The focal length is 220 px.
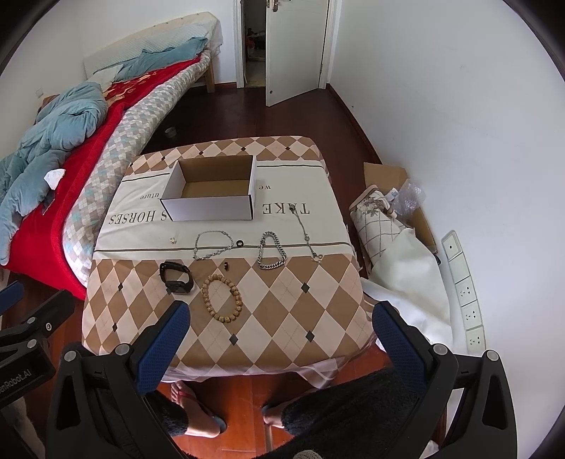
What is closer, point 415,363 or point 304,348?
point 415,363

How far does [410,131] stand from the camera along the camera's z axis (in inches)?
31.63

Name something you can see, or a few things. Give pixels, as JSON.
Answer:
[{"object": "long thin chain", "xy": [305, 231]}]

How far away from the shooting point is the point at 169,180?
39.6cm

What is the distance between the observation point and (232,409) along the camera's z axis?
57.1cm

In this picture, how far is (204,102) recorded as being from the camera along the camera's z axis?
168.3 centimetres

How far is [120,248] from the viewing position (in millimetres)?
387

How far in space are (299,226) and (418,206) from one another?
0.668m

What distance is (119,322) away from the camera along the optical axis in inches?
12.08

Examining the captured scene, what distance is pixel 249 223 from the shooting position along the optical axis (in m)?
0.430

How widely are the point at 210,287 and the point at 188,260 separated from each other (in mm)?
74

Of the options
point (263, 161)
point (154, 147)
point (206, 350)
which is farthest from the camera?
point (154, 147)

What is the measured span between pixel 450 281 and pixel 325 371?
0.626 metres

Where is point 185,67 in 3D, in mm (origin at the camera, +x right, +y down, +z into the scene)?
(-673, -1220, 1067)

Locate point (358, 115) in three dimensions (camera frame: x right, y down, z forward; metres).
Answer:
(0.577, -0.930, 1.358)

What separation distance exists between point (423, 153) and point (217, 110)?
5.276 feet

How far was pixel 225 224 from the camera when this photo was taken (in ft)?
1.404
